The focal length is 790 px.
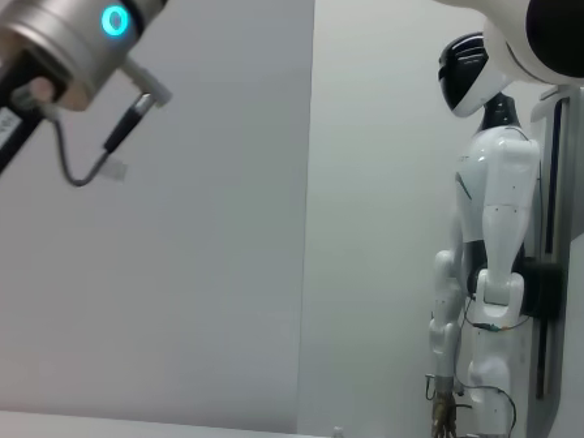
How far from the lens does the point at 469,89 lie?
208.5cm

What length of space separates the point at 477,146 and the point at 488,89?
0.147 m

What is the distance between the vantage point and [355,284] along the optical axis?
2.698 meters

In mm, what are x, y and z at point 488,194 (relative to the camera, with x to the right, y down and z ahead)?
(458, -55, 1909)

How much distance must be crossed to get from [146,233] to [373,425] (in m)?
2.041

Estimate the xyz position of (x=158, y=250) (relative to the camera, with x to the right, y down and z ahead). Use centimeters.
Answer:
(-14.0, 3.3, 82.2)

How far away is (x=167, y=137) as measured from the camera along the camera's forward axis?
32.29 inches

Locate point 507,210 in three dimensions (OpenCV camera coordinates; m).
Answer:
(0.493, -0.018, 1.872)

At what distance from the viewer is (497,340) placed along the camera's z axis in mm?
1862

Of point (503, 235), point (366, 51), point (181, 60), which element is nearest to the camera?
point (181, 60)

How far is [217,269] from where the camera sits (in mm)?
820

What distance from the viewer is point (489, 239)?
1.896 meters

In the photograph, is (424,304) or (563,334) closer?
(563,334)

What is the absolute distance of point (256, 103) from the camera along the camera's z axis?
2.675 feet

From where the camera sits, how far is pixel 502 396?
72.33 inches

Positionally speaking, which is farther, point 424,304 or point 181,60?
point 424,304

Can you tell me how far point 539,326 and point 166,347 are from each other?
1464 millimetres

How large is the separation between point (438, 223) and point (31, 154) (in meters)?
1.988

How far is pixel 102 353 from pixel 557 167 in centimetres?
153.2

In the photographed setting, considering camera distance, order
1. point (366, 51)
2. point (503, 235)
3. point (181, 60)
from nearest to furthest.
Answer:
point (181, 60)
point (503, 235)
point (366, 51)

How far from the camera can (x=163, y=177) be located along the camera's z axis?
32.31 inches

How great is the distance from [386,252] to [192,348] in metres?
1.910

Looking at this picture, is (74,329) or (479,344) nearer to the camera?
(74,329)
